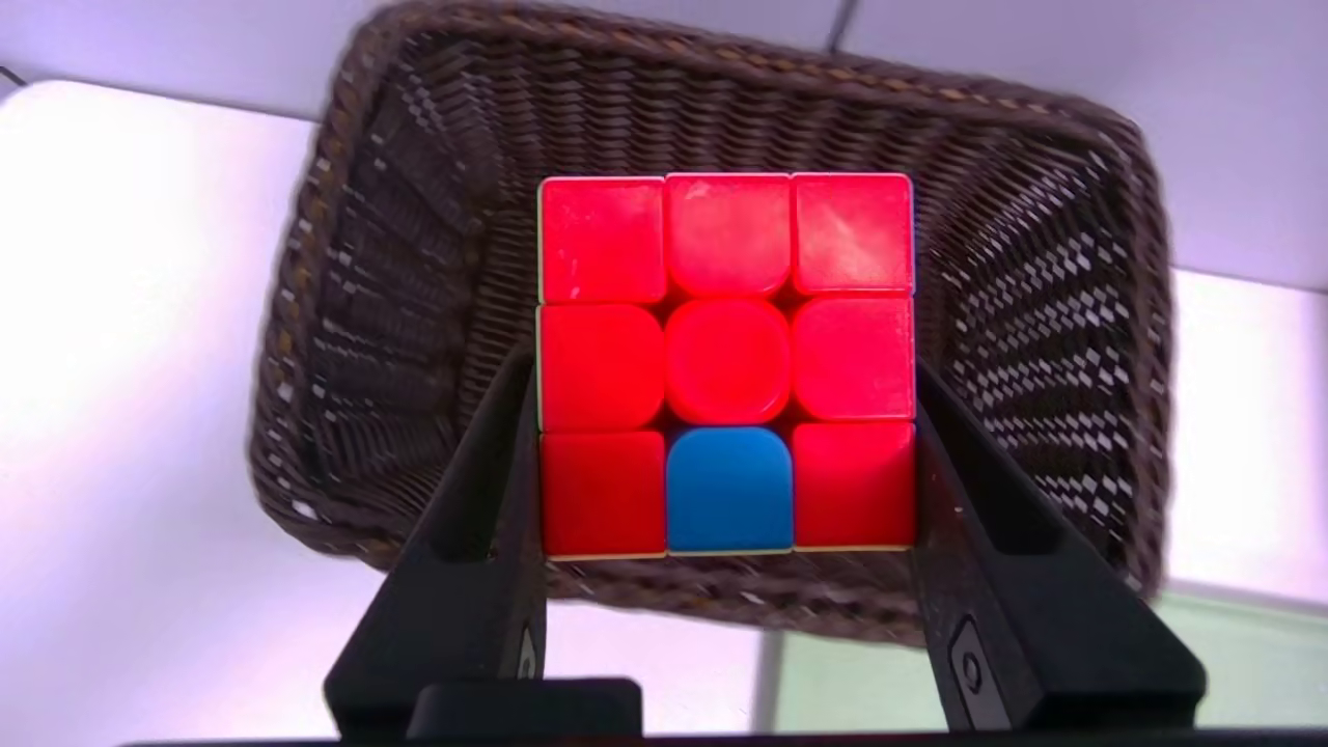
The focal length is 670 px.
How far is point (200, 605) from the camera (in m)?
0.29
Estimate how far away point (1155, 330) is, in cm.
23.1
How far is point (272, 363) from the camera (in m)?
0.22
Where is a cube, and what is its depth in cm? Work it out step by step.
Location: (727, 240)
Endpoints: (666, 237), (793, 237)
Size in pixels = 793 - 666 = 127 px
Real size ≈ 2.0 cm
Depth = focal length * real size / size in pixels = 670 * 2.0 / 127 = 10.6 cm
